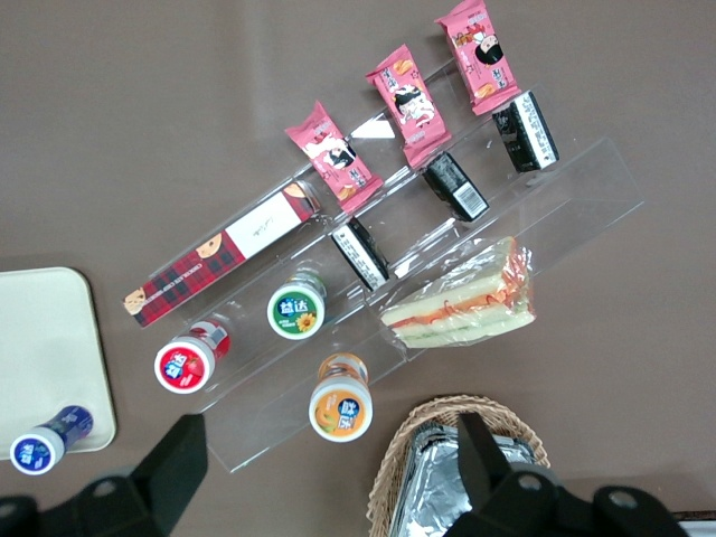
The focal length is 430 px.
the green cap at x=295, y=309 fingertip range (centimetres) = 27
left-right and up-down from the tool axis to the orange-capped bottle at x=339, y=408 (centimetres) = left 1, then down 9
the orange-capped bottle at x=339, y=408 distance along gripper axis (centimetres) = 20
